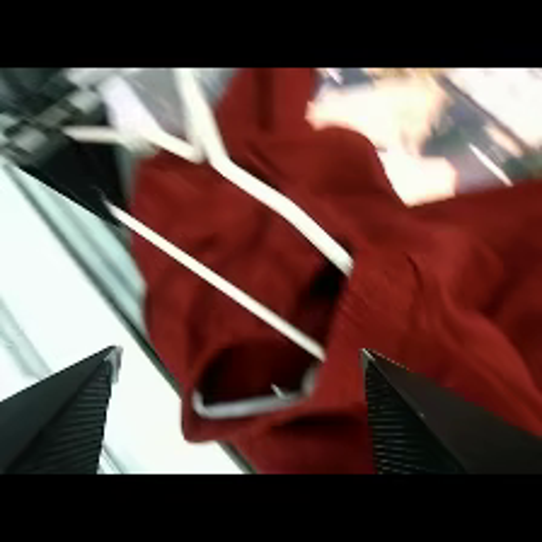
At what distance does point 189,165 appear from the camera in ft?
1.613

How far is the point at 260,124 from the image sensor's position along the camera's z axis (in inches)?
20.41

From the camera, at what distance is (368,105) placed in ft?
1.641

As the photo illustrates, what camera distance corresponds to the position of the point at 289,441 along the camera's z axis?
41.0 centimetres

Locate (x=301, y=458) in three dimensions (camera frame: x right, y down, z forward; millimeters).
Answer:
(50, 116, 408)

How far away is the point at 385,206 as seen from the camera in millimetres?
449

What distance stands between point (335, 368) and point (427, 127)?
34.4cm

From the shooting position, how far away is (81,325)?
1.689ft

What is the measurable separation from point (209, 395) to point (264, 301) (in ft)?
0.270

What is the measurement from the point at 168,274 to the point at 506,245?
25.5 centimetres

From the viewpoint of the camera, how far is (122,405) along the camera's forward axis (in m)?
0.483

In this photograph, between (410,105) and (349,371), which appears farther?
(410,105)

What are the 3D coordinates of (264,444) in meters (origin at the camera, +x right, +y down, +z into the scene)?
(0.024, 0.109, 0.421)

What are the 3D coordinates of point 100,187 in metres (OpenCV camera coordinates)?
(-0.079, -0.067, 0.328)

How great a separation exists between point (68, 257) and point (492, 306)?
376mm

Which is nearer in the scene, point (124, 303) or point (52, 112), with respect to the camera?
point (52, 112)

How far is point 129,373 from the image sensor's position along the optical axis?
0.488 metres

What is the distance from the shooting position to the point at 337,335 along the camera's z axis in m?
0.202

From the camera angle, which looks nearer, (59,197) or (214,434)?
(214,434)

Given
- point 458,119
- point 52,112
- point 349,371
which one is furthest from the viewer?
point 458,119

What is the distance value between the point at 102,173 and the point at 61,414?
26.3 centimetres

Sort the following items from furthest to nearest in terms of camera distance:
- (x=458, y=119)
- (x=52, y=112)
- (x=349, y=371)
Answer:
(x=458, y=119) > (x=52, y=112) > (x=349, y=371)

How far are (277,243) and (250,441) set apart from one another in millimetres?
165
